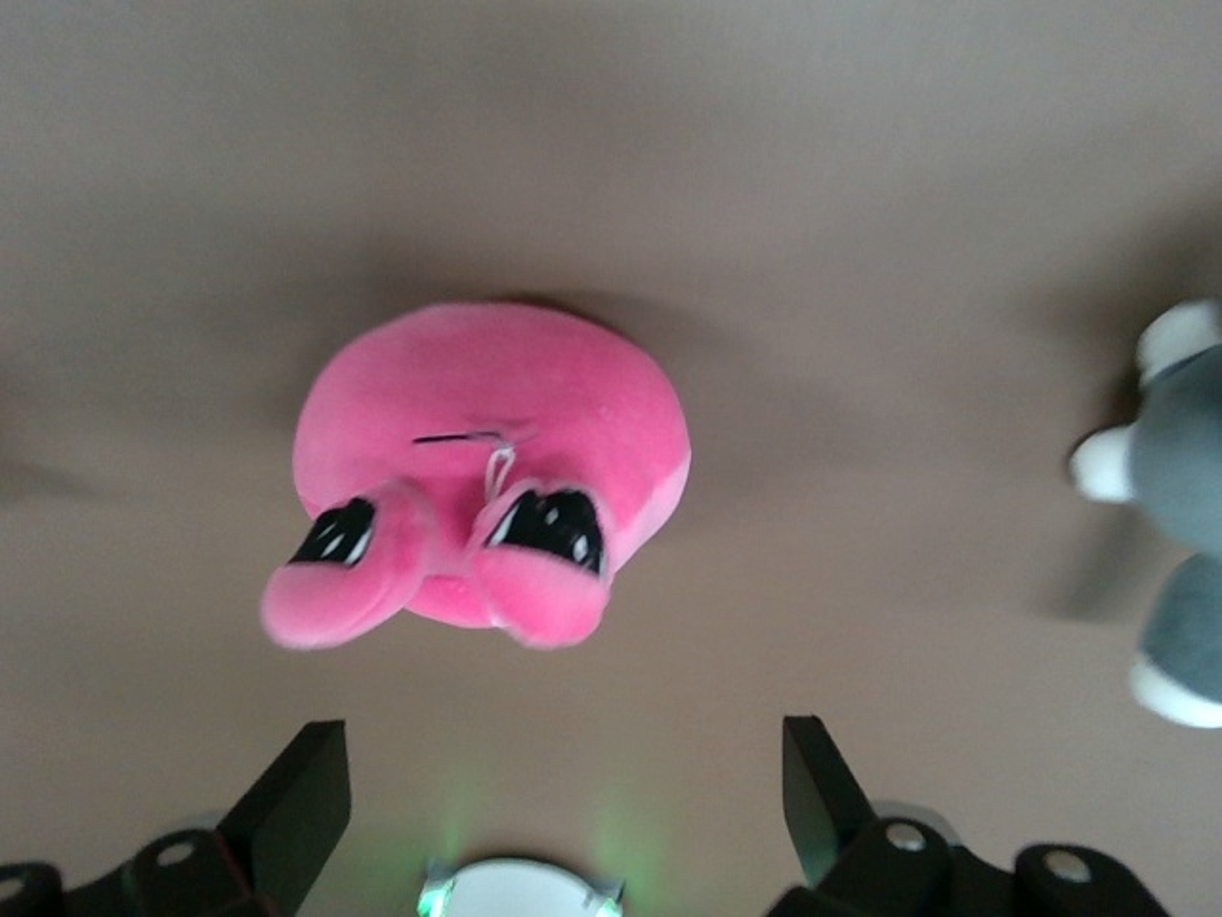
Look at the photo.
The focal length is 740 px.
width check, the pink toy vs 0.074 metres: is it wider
yes
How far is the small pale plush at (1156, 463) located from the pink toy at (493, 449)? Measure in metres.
0.321 metres
